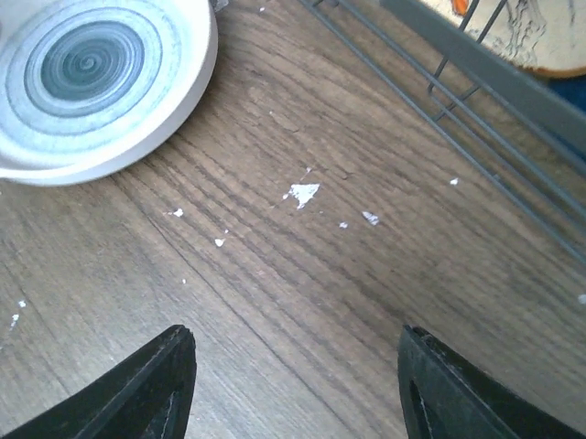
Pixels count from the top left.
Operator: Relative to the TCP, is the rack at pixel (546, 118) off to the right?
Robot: Yep.
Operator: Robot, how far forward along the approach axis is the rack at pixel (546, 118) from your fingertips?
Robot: Moving straight along its axis, the tool tip reaches the level of the rack at pixel (546, 118) after 3.5 cm.
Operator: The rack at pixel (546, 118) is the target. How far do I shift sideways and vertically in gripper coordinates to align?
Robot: Aligning the claw with the rack at pixel (546, 118) in the gripper's own frame takes 7.2 cm to the right and 5.5 cm up.
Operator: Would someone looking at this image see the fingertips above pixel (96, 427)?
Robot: Yep.
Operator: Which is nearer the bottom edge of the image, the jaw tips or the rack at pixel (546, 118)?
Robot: The jaw tips are nearer the bottom of the image than the rack at pixel (546, 118).
